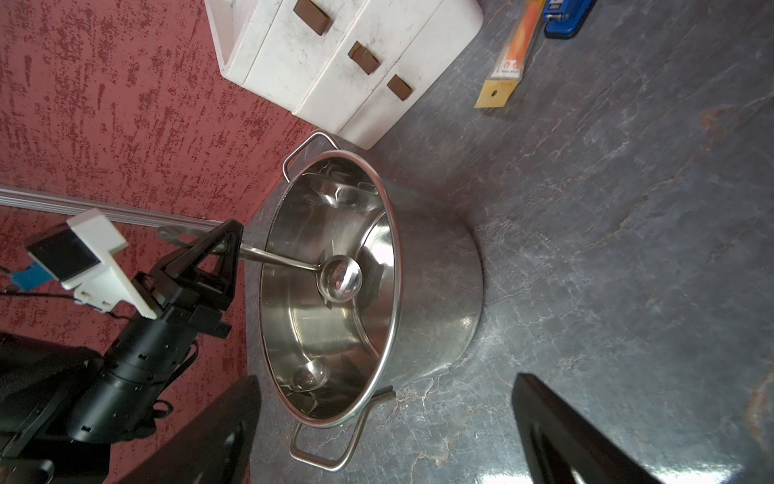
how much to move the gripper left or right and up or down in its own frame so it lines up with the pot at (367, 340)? Left by 27 mm, down by 237 mm
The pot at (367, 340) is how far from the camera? Approximately 428 mm
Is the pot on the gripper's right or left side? Left
